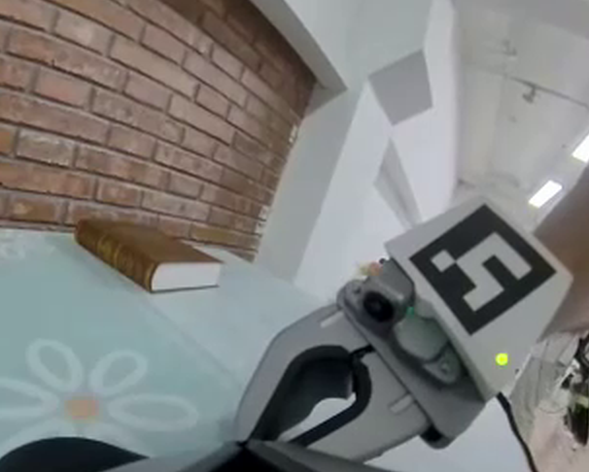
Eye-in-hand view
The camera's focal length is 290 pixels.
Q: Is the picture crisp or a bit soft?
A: A bit soft and blurry
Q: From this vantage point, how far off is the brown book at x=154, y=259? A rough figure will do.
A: About 354 mm
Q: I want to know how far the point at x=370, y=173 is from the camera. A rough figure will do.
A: About 1271 mm
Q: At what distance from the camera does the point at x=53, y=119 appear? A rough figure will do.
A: About 425 mm
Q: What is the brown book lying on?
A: The pale blue-green floral surface
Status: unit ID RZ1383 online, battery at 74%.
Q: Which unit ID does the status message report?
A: RZ1383
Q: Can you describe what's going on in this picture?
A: A grey robotic gripper with a black-and-white square marker on it reaches over a surface with a pale blue-green floral covering. A brown hardback book lies on the surface near a red brick wall. White walls and a bright ceiling with lights appear off to the right, and the view is tilted.
